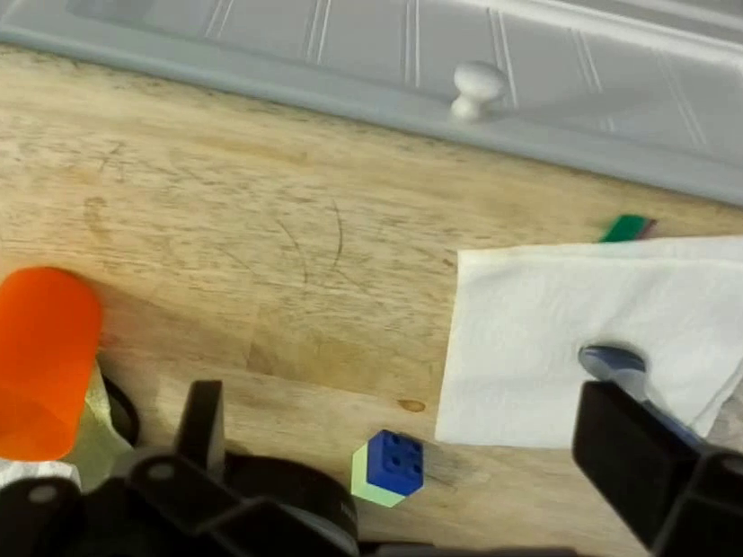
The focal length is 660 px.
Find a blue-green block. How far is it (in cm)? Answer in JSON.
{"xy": [391, 468], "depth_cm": 42.1}
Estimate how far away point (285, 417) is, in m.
0.443
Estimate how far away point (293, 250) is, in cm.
32.7
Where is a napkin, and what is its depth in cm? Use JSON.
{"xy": [535, 350], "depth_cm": 35.4}
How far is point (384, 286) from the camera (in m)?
0.337
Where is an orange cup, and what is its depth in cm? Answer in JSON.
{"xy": [14, 364], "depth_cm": 30.7}
